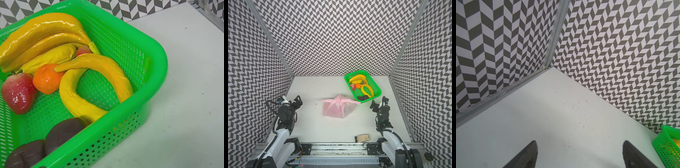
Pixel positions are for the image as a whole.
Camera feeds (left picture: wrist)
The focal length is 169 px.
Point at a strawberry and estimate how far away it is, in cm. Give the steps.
Pixel: (18, 92)
Opposite edges: (12, 75), (26, 111)
Size in pixels = √((26 − 12)² + (111 − 75)²) = 39 px
Real size ≈ 6.8 cm
Depth = focal length × real size / size in pixels = 169 × 6.8 / 39 = 29.5 cm
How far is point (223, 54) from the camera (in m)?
0.318
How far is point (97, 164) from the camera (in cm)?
23.2
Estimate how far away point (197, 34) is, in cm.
37.7
